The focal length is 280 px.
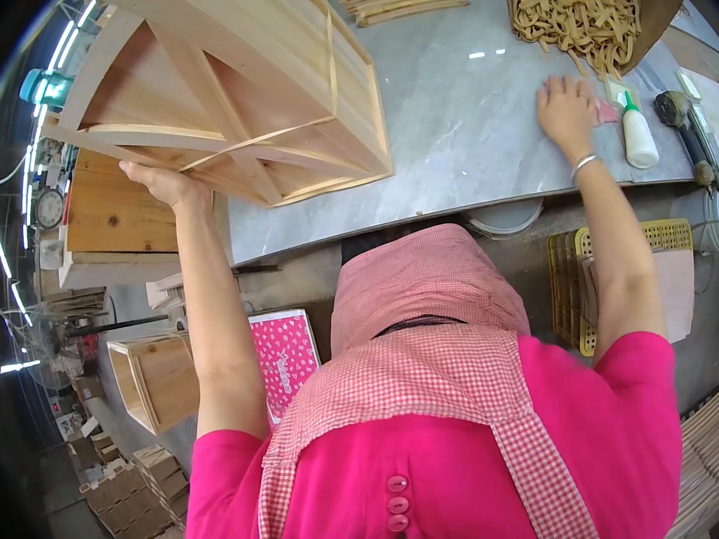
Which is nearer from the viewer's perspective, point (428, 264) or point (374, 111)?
point (374, 111)

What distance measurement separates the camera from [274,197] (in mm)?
465

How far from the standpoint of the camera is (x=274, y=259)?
1.339 meters

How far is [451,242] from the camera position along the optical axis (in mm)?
534

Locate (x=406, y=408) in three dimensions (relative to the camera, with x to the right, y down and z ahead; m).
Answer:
(0.030, 0.093, 0.167)

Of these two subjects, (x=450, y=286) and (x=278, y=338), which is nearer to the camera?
(x=450, y=286)

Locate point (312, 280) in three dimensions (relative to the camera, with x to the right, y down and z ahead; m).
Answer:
(-0.217, 0.051, 1.258)

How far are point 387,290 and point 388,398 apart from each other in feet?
1.197

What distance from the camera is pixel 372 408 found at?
0.586 feet

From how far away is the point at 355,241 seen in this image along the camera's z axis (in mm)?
639

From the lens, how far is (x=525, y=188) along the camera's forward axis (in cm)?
35.5

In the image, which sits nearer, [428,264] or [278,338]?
[428,264]

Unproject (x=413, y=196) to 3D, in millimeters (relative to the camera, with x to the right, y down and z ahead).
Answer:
(84, -115, 421)

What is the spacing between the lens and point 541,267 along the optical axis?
923 mm

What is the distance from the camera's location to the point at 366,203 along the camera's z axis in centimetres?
44.7

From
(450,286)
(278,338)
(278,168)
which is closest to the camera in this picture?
(278,168)

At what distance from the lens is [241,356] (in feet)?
0.970

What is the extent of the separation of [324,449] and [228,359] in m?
0.166

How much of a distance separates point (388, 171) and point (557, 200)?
80.3 cm

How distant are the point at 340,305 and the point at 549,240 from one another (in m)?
0.837

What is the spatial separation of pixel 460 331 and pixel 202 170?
1.233 ft

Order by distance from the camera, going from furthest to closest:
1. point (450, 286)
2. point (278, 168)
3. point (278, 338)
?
point (278, 338) > point (450, 286) > point (278, 168)

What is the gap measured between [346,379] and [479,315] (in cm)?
26.9
